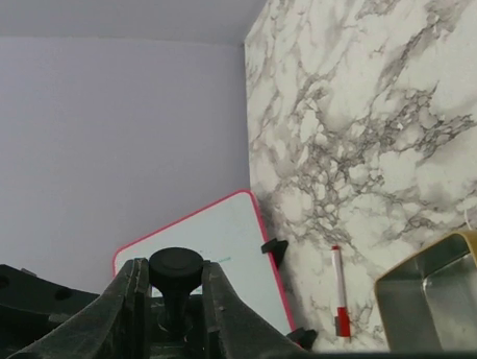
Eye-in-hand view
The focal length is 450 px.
the marker @ 343,322 distance along gripper axis = 0.154 m
side shift to align with the marker @ 343,322 = right by 0.177 m
